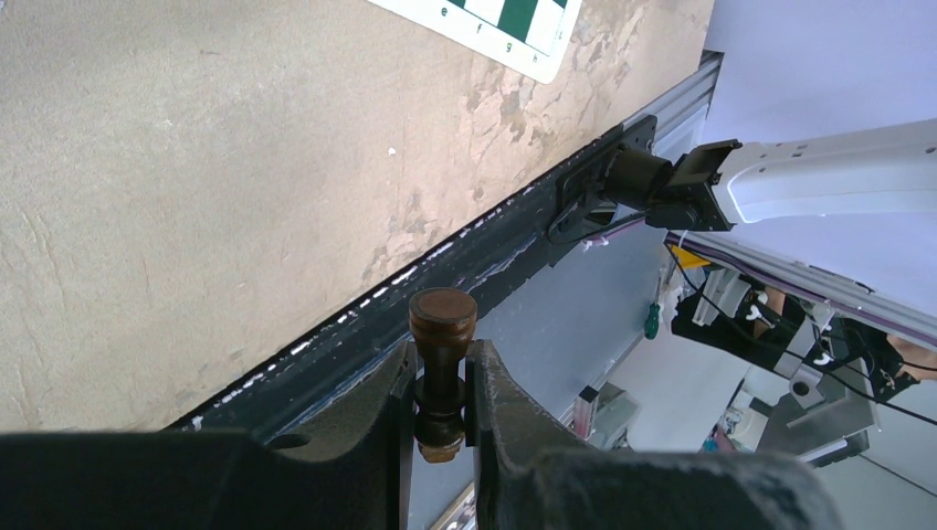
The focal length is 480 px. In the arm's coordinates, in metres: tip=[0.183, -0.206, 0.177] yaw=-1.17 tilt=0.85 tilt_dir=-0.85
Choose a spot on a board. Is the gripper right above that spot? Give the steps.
Board: at (515, 30)
Going straight down, the gripper lands at: (216, 192)
Offset right in the image ≈ 0.234 m
Offset up in the image ≈ 0.054 m
Image right, in the arm's axes = (cos(yaw), sin(yaw)) = (cos(-1.17), sin(-1.17)) = (0.390, -0.921)
Image up, in the arm's axes = (-sin(yaw), cos(yaw)) = (0.921, 0.390)
Move = offset right × image right + offset up × image up = 0.234 × (0.390, -0.921) + 0.054 × (0.921, 0.390) = (0.141, -0.194) m
New position = tip + move = (0.183, -0.206) + (0.141, -0.194) = (0.324, -0.400) m
Distance to move = √(0.141² + (-0.194)²) = 0.240 m
Lined up (within 0.02 m)? 0.240 ≥ 0.02, so no
